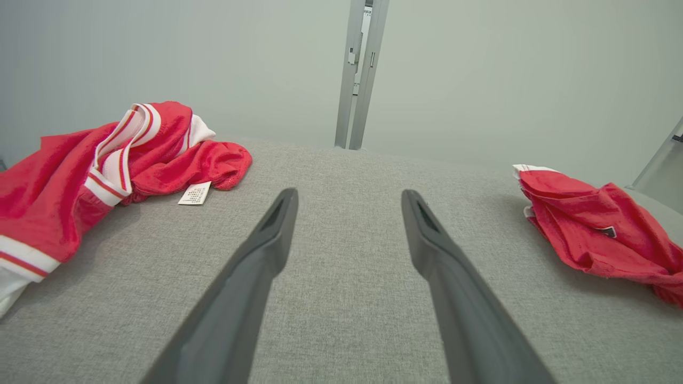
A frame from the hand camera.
From where this photo was taken, how far away is the surface at column 130, row 328? A rough figure will do. Tell me briefly.
Estimated at 7 inches.

How far is the folded garment located at column 592, row 229 from where the picture was taken? A rough figure will do. Tell me briefly.
Maybe 10 inches.

Along the optical axis, what's the offset from the surface at column 245, row 346 to the surface at column 268, row 90? A rough figure will do. Tell me briefly.
24 inches behind.

